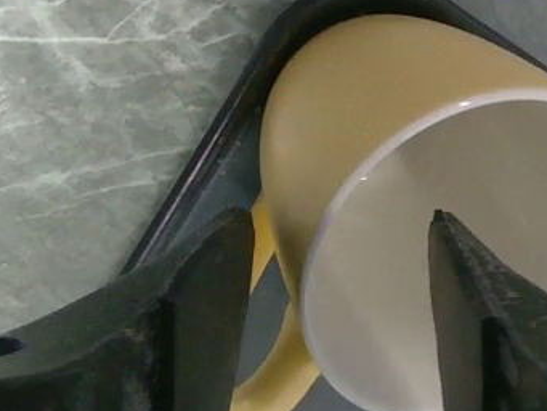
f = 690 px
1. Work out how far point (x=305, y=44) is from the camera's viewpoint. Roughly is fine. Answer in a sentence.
From the lens, point (x=305, y=44) is about 0.19m away.
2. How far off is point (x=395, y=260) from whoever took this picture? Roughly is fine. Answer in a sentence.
The distance from the camera to point (x=395, y=260) is 0.20m.
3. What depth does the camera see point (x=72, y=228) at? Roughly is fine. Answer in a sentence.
Measured from the camera, point (x=72, y=228) is 0.24m away.
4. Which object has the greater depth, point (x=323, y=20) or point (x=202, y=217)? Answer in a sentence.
Of the two, point (x=323, y=20) and point (x=202, y=217), the farther is point (x=202, y=217).
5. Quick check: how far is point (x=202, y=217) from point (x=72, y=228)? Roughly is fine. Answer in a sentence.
From point (x=202, y=217) to point (x=72, y=228) it is 0.04m.
